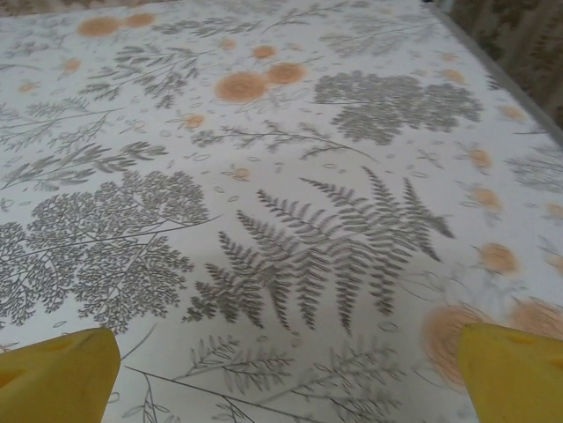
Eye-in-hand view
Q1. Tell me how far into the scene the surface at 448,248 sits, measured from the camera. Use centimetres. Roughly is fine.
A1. Approx. 20 centimetres.

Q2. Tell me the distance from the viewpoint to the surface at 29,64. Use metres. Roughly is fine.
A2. Approx. 0.30 metres.

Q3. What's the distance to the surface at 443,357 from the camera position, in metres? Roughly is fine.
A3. Approx. 0.16 metres.

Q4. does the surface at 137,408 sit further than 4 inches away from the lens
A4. Yes.

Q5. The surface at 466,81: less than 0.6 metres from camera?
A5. Yes.

